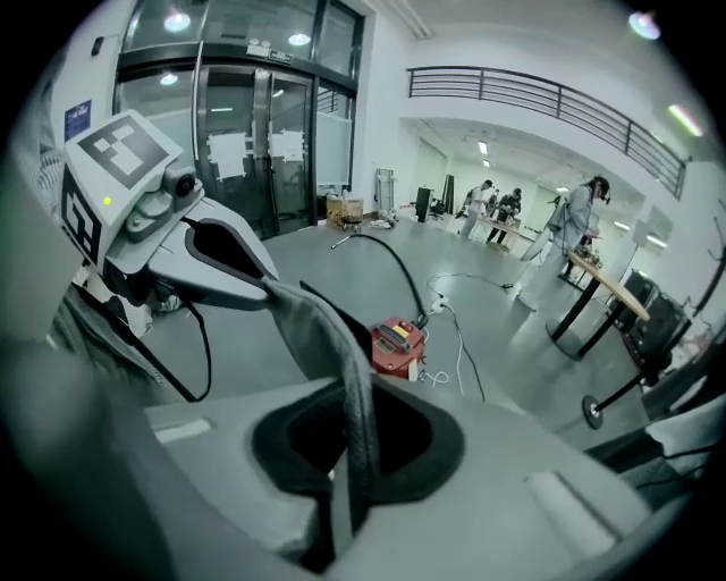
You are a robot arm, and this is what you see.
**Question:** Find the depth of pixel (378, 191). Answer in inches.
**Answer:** The estimated depth of pixel (378, 191) from the camera is 132.6 in.

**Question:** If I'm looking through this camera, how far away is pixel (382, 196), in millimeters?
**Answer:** Pixel (382, 196) sits 3458 mm from the camera.

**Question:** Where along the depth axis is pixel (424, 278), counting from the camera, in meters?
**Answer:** The estimated depth of pixel (424, 278) from the camera is 1.764 m.

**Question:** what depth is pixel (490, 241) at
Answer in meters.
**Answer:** Pixel (490, 241) sits 3.485 m from the camera.

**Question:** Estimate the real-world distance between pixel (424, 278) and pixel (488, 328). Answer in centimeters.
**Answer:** The Euclidean distance from pixel (424, 278) to pixel (488, 328) measures 79.5 cm.

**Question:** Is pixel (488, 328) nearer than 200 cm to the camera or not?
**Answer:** yes

